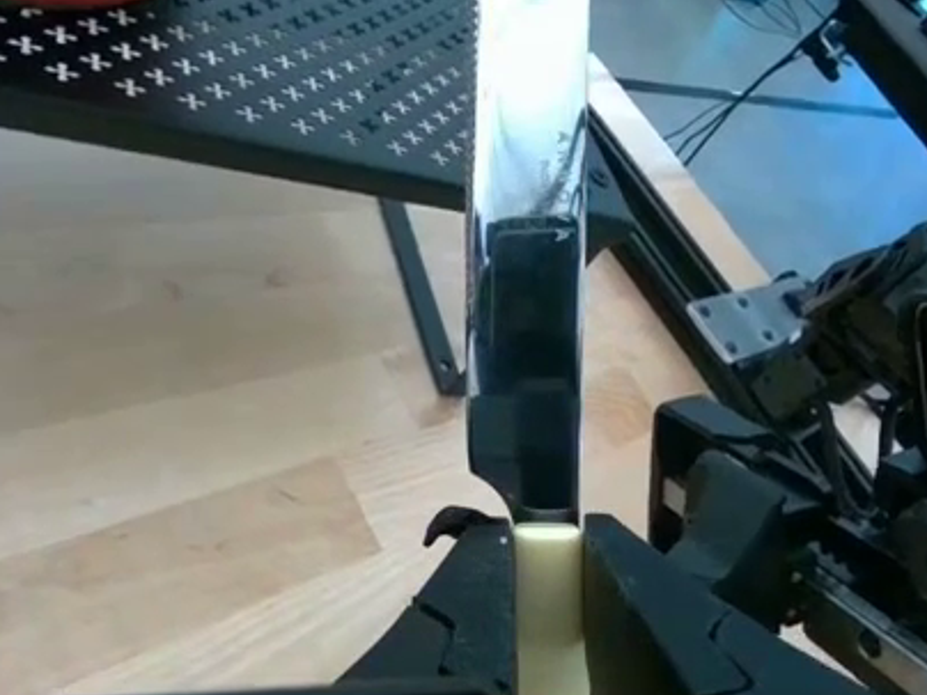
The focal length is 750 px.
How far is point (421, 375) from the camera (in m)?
0.385
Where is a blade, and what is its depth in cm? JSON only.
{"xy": [528, 150], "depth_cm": 9.6}
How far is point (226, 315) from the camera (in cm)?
34.5
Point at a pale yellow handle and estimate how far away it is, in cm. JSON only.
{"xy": [554, 693], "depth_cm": 9.4}
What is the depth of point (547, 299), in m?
0.096
